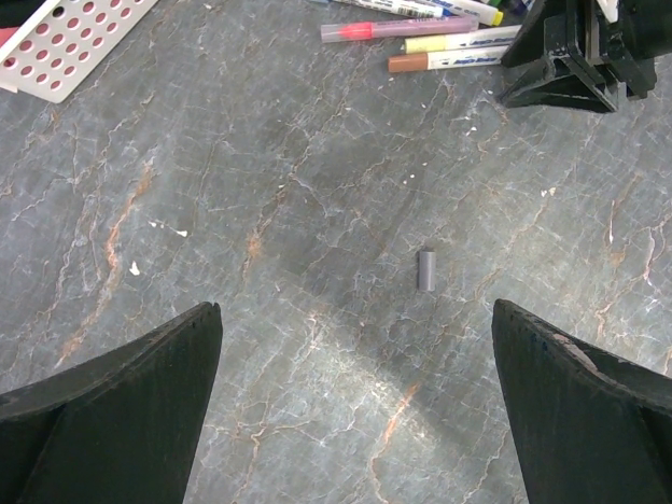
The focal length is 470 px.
the point at [640, 114] camera range ... 35cm
far object the point at [432, 338] vs the point at [616, 372] ... the point at [432, 338]
camera depth of the point at [254, 205] ... 37cm
viewer distance to the point at [334, 81] ... 36cm
